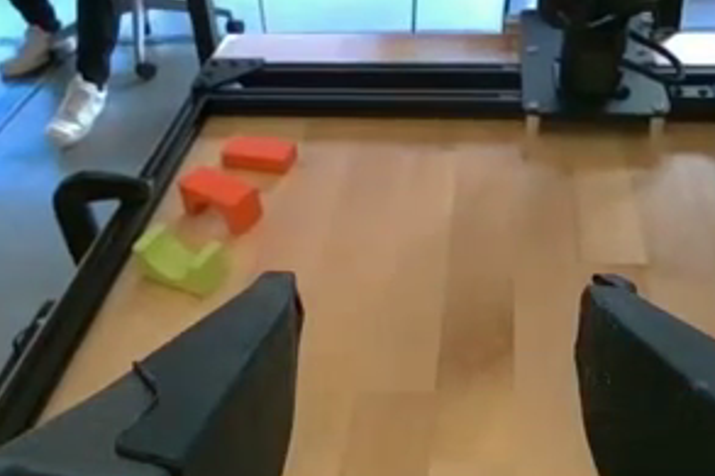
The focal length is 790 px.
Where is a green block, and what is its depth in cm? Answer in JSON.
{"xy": [191, 272], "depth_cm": 56.5}
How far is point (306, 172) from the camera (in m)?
0.692
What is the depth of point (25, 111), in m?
2.559
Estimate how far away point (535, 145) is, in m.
0.700
